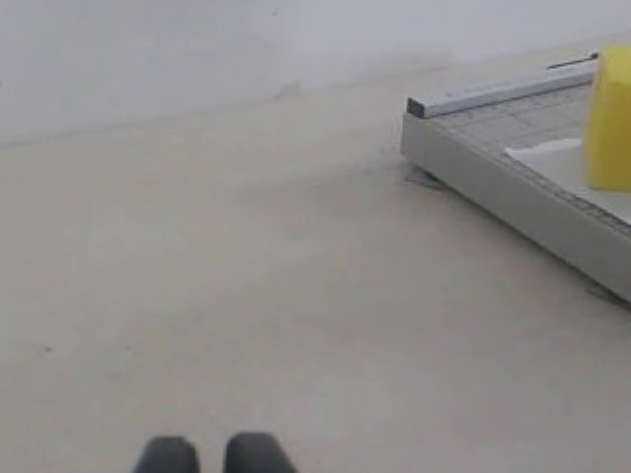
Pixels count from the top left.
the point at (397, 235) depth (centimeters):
56.0
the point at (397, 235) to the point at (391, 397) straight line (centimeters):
15.2
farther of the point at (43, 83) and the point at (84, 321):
point at (43, 83)
